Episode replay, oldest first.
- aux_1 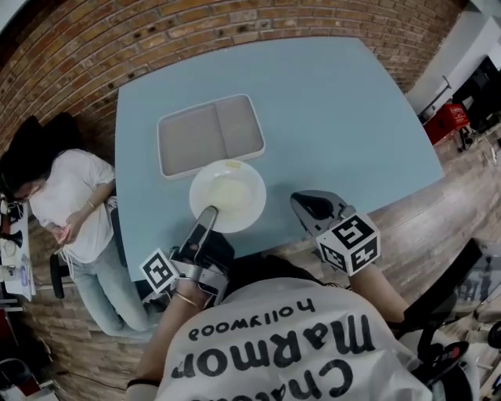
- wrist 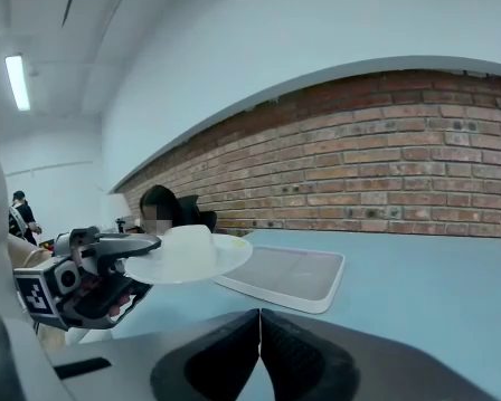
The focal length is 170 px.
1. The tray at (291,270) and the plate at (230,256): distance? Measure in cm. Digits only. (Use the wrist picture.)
25.3
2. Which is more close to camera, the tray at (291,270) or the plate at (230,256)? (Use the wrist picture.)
plate
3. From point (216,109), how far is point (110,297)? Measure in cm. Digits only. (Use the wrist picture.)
94.3
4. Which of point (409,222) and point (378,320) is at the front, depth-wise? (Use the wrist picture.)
point (378,320)
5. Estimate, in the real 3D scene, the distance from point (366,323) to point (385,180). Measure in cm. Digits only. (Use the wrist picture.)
58.8
